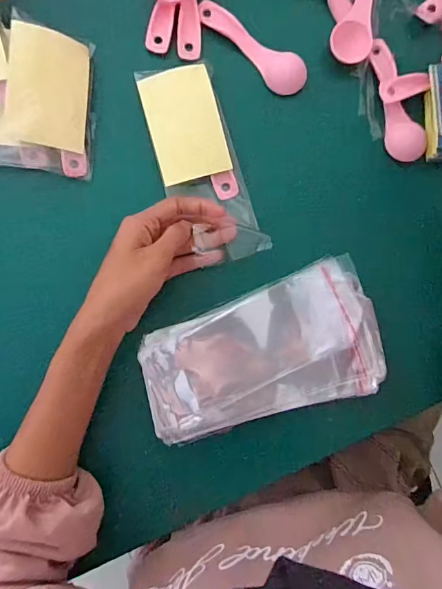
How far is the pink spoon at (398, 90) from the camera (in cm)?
36.5
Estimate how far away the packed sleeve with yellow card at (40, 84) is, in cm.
33.7
